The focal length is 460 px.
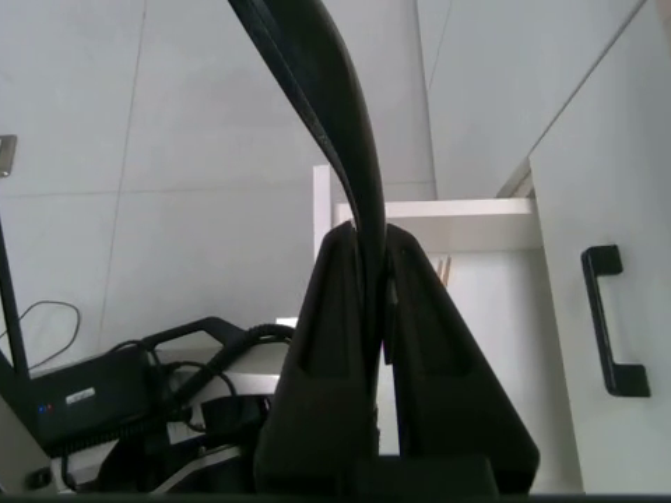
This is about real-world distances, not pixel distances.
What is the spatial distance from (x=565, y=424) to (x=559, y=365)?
6.9 centimetres

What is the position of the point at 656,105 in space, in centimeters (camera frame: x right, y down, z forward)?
(19.3, -8.8, 27.1)

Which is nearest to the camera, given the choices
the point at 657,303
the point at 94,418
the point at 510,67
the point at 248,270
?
the point at 657,303

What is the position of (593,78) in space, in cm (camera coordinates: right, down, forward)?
(19.4, -13.0, 33.9)

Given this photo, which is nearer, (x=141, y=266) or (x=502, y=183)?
(x=502, y=183)

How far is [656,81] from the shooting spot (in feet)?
0.886

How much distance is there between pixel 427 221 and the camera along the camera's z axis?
50.3cm

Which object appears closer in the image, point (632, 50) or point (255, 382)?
point (632, 50)

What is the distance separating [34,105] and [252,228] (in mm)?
735

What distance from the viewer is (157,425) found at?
0.721 meters

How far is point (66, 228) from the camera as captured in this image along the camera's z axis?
1104 millimetres

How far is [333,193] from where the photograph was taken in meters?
0.473

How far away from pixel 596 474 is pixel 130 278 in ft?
3.201

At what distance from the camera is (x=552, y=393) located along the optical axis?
555 millimetres

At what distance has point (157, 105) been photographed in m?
1.176

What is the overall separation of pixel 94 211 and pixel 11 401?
3.167ft

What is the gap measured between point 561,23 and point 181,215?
89.9 centimetres

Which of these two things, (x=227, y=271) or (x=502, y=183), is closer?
(x=502, y=183)

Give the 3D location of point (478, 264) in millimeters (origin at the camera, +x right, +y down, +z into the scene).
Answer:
(190, 18, 605)

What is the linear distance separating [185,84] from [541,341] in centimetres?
105.1

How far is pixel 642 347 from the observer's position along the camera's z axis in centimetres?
29.3

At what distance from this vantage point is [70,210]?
3.663 ft

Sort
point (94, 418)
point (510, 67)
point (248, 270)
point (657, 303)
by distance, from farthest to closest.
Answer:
point (248, 270) > point (94, 418) > point (510, 67) > point (657, 303)
